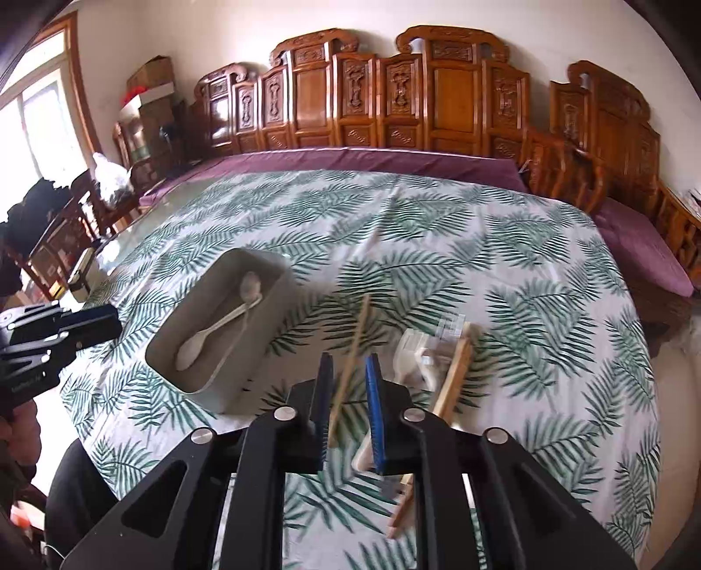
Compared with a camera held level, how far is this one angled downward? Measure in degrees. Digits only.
44
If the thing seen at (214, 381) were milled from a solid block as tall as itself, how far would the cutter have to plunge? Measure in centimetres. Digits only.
5.2
